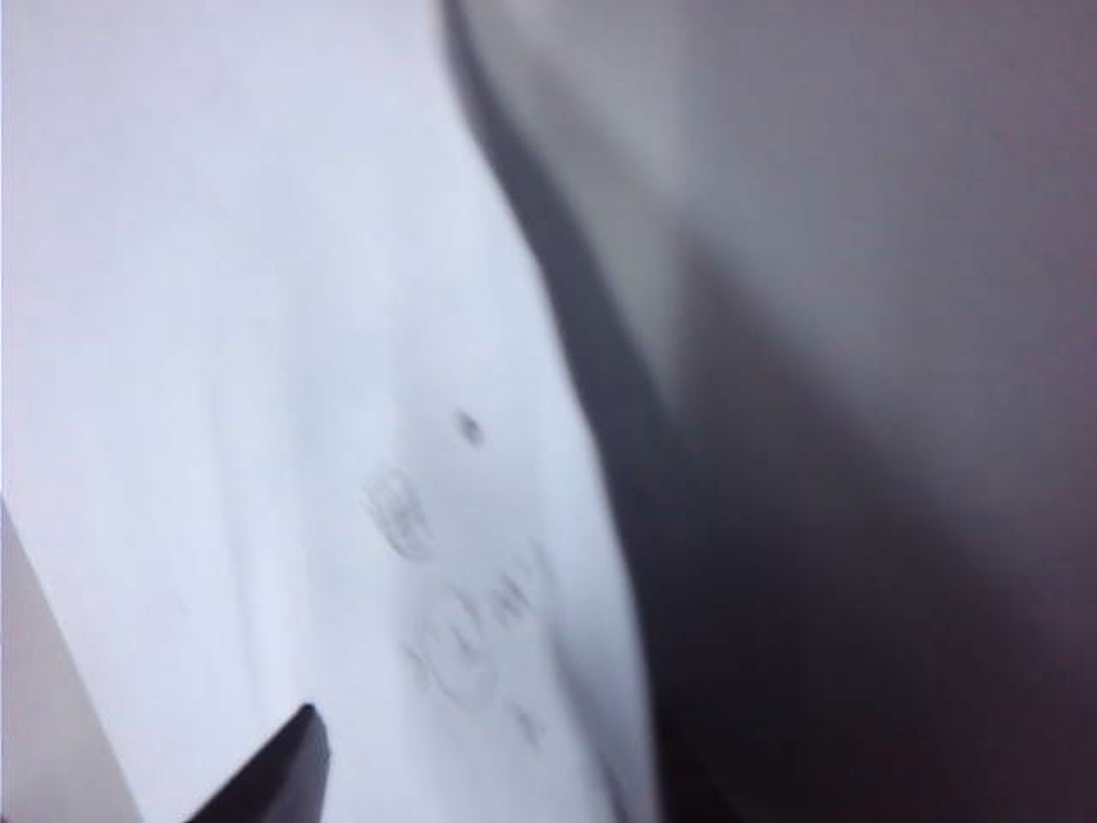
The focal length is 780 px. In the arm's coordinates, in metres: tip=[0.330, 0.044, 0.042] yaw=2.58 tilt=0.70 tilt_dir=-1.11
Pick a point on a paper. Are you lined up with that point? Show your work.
Paper: at (259, 343)
Going straight down, the gripper lands at: (554, 663)
Gap right in the image: about -0.063 m
Gap up in the image: about 0.038 m
Image right, in the arm's axes = (cos(yaw), sin(yaw)) = (cos(2.58), sin(2.58)) = (-0.846, 0.533)
Image up, in the arm's axes = (-sin(yaw), cos(yaw)) = (-0.533, -0.846)
Move = gap right * image right + gap up * image up = -0.063 * (-0.846, 0.533) + 0.038 * (-0.533, -0.846) = (0.033, -0.066) m
New position = tip + move = (0.330, 0.044) + (0.033, -0.066) = (0.363, -0.022) m
Length of the move = sqrt(0.033^2 + (-0.066)^2) = 0.074 m
Lined up (within 0.02 m)? 0.074 >= 0.02, so no
